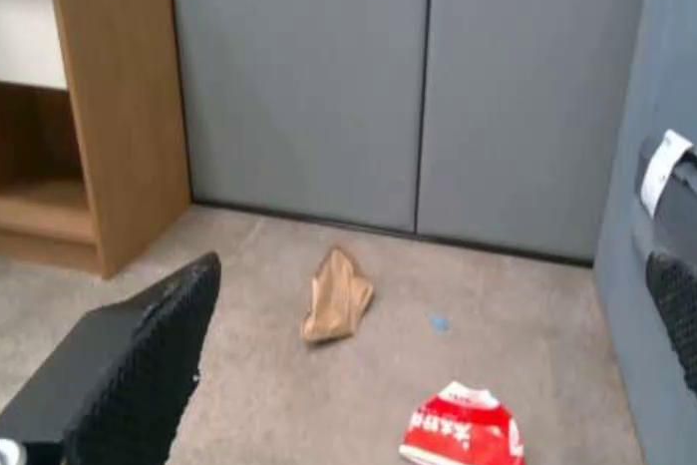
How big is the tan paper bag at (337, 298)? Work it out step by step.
Real size ~ 17.2 cm
Edge pixels: (313, 344), (356, 263)
Size in the image = sqrt((356 - 313)**2 + (344 - 263)**2) = 92 px
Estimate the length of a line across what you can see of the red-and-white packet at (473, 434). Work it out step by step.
Real size ~ 15.9 cm
Edge pixels: (411, 416), (524, 449)
Size in the image = sqrt((524 - 411)**2 + (449 - 416)**2) = 118 px
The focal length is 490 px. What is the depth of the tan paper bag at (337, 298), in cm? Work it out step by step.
Depth = focal length * real size / size in the image = 490 * 17.2 / 92 = 91.6 cm
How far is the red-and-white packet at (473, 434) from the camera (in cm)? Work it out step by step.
Depth = focal length * real size / size in the image = 490 * 15.9 / 118 = 66.0 cm
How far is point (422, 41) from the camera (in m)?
1.055
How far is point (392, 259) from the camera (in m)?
1.106
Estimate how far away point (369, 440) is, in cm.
69.7
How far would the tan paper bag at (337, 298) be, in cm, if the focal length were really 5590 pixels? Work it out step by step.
Depth = focal length * real size / size in the image = 5590 * 17.2 / 92 = 1045.1 cm
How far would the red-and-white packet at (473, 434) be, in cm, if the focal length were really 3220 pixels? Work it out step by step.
Depth = focal length * real size / size in the image = 3220 * 15.9 / 118 = 433.9 cm
